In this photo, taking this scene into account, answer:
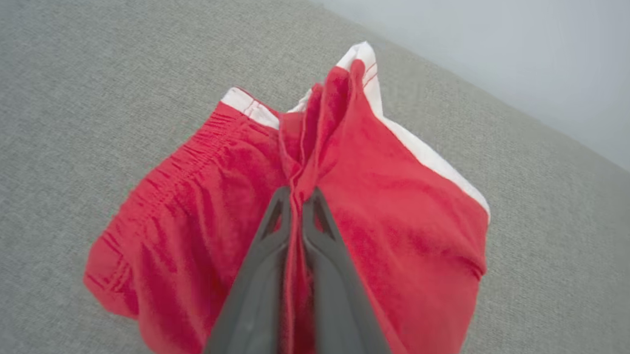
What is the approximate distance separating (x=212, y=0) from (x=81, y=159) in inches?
6.59

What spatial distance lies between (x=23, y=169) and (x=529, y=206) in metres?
0.335

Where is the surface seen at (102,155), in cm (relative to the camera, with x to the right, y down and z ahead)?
(-12.0, -1.2, 16.3)

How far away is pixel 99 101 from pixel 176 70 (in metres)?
0.052

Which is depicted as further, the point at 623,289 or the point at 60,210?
the point at 623,289

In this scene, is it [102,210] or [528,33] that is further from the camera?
[528,33]

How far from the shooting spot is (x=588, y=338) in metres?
0.191

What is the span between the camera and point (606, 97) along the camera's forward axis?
39.1 cm

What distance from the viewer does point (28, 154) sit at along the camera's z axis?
154 millimetres

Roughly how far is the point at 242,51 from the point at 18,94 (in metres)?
0.143

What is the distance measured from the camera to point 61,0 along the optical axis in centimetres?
20.3

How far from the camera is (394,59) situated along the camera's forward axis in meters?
0.275

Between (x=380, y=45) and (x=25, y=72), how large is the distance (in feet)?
0.888

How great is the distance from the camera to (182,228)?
0.411 feet

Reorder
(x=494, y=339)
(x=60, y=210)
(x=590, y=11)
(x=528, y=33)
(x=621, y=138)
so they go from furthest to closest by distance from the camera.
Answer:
(x=621, y=138)
(x=528, y=33)
(x=590, y=11)
(x=494, y=339)
(x=60, y=210)

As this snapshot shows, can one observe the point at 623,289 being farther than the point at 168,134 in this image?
Yes

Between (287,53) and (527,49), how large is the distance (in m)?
0.343

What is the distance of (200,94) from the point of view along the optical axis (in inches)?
7.72

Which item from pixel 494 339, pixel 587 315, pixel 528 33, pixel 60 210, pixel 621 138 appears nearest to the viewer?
pixel 60 210

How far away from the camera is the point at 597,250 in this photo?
22.9 cm

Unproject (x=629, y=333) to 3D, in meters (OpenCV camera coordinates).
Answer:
(0.232, 0.115, 0.202)

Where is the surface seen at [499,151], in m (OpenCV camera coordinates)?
(0.157, -0.022, 0.252)

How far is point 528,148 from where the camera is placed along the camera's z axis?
26.6 centimetres
